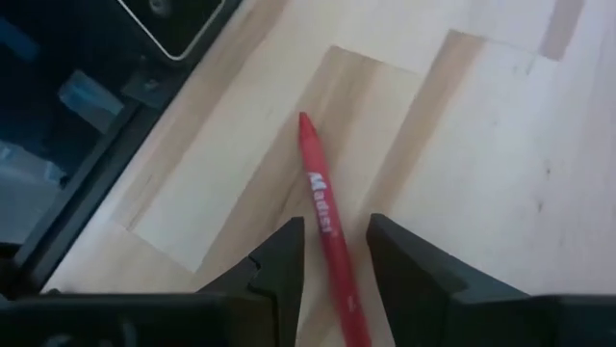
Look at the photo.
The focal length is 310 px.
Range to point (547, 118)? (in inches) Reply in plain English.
Measured from the camera, point (547, 118) is 4.4 in away.

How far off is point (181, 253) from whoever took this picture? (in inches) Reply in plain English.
Relative to the camera, point (181, 253) sits at a depth of 4.6 in.

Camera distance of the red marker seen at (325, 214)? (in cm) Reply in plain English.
The red marker seen at (325, 214) sits 10.9 cm from the camera.

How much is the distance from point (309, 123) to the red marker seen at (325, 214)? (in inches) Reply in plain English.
The Euclidean distance from point (309, 123) to the red marker seen at (325, 214) measures 1.4 in.

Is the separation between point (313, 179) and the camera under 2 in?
nope

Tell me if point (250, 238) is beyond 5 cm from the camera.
yep

